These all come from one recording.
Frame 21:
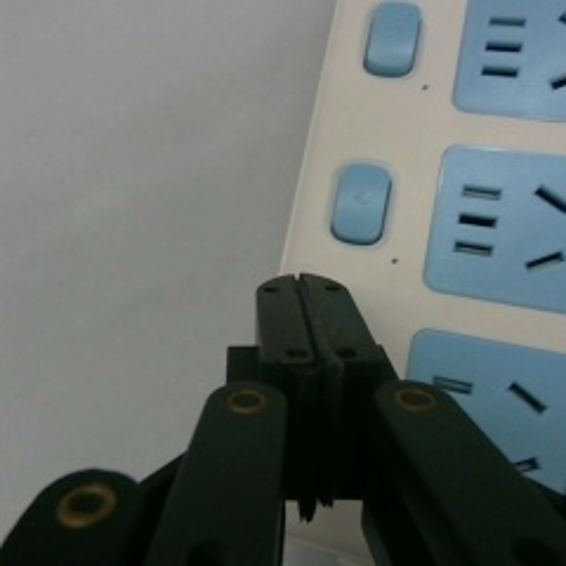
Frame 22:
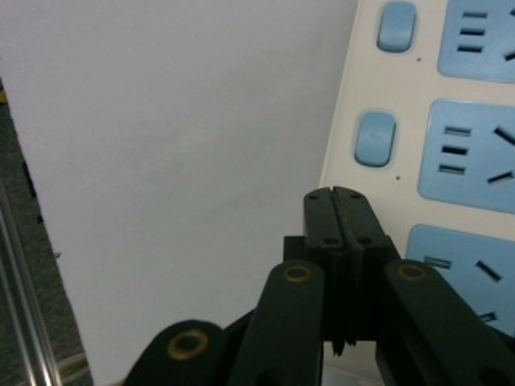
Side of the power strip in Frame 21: right.
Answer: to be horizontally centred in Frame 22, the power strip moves left.
